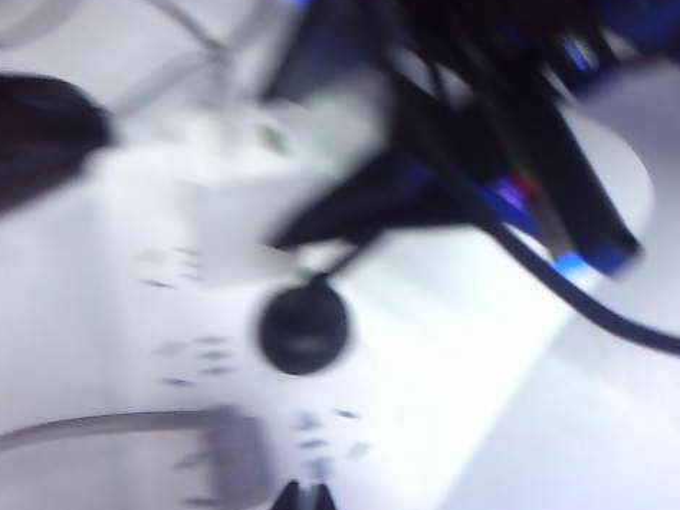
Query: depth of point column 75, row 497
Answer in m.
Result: 0.243 metres
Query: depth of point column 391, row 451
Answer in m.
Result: 0.234 metres
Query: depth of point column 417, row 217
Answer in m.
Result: 0.194 metres
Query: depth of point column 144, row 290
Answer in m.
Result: 0.259 metres
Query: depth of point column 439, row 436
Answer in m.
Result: 0.266 metres
